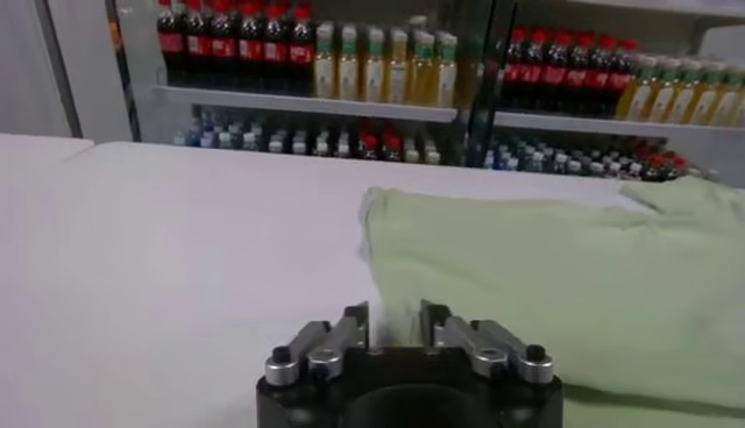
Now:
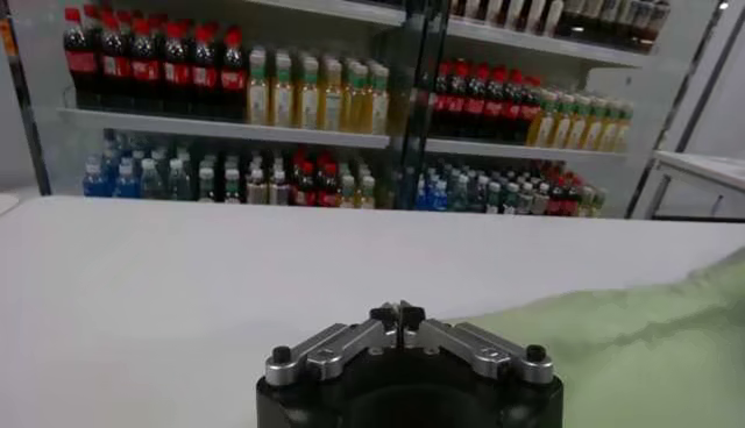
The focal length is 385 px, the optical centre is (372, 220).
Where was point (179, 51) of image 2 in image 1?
[253, 28]
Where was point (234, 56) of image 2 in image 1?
[302, 31]
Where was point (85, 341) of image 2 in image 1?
[112, 250]
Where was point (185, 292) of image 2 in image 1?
[208, 220]
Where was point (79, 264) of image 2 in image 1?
[125, 193]
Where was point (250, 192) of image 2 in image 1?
hidden
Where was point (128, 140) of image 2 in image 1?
[212, 117]
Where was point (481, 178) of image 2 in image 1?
[559, 156]
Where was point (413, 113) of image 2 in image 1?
[482, 84]
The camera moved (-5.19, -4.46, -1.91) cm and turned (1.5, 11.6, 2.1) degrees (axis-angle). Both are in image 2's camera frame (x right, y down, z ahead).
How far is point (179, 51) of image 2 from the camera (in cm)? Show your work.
In image 1: (253, 28)
Lens distortion: small
With the camera's turn undone = (253, 28) rotated by (-1.5, -11.6, -2.1) degrees = (155, 30)
Shift in x = 155 - 179 = -24 px
Pixels from centre = 155 - 372 = -217 px
Depth = (focal length * move right - pixels from centre * move ahead) / shift = (385 * (-5.19) - (-217) * (-1.91)) / (-24) = (-1998.15 - 414.47) / (-24) = -2412.62 / (-24) = 100.5 cm
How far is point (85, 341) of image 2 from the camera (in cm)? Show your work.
In image 1: (112, 250)
Lens distortion: small
With the camera's turn undone = (112, 250) rotated by (-1.5, -11.6, -2.1) degrees = (-21, 280)
Shift in x = -21 - 85 = -106 px
Pixels from centre = -21 - 372 = -393 px
Depth = (focal length * move right - pixels from centre * move ahead) / shift = (385 * (-5.19) - (-393) * (-1.91)) / (-106) = (-1998.15 - 750.63) / (-106) = -2748.78 / (-106) = 25.9 cm
